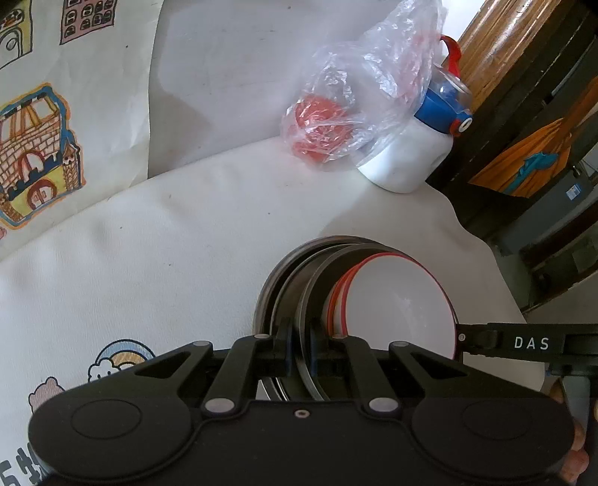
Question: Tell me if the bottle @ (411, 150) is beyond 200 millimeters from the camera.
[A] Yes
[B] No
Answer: [A] Yes

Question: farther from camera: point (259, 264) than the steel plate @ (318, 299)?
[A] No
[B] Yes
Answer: [B] Yes

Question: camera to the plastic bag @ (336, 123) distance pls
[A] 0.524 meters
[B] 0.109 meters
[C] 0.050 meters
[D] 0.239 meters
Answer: [D] 0.239 meters

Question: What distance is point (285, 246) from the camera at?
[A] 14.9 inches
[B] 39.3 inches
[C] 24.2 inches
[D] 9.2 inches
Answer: [D] 9.2 inches

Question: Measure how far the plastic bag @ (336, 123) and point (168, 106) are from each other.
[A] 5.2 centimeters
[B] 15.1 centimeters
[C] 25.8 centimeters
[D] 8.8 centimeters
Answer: [B] 15.1 centimeters

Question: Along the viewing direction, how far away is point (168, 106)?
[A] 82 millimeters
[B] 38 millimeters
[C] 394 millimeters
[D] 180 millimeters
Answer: [D] 180 millimeters

